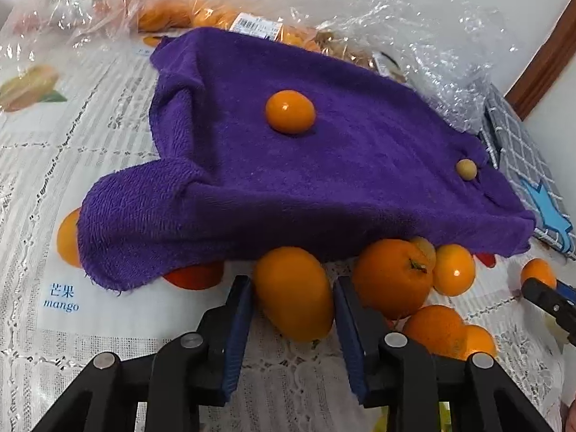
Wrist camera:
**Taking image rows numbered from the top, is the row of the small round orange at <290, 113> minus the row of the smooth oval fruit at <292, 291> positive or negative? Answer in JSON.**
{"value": "negative"}

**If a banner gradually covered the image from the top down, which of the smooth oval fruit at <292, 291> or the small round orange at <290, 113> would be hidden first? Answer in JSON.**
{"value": "the small round orange"}

